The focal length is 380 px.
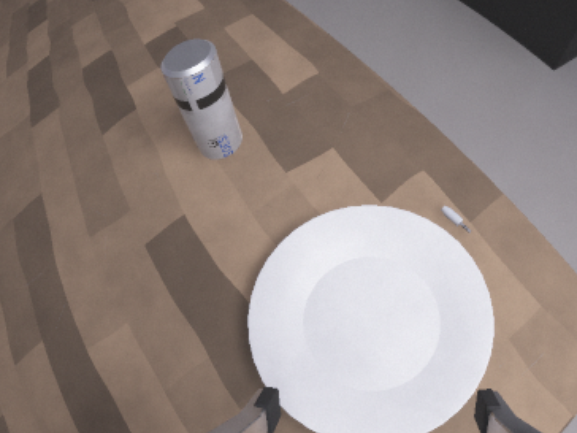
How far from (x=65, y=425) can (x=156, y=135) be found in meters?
0.350

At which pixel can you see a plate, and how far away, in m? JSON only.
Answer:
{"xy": [371, 325], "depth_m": 0.317}

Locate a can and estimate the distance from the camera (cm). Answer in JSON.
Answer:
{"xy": [203, 97], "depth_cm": 33.2}

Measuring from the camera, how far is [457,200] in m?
0.363

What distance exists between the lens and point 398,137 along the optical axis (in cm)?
40.7

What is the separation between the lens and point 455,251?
32.2cm

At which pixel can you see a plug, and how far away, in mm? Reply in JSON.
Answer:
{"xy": [454, 218], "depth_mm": 346}

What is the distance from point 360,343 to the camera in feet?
1.023

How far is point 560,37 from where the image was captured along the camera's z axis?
3.983 ft

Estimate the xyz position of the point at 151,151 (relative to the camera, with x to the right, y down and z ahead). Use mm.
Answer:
(-171, -79, 442)

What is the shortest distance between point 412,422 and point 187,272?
25.1 cm

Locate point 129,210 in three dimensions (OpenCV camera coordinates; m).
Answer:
(-0.185, -0.008, 0.409)

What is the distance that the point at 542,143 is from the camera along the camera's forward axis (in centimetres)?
118.3

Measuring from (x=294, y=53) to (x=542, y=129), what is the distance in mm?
1230

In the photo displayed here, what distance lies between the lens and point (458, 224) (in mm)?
346

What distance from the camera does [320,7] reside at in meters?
1.667
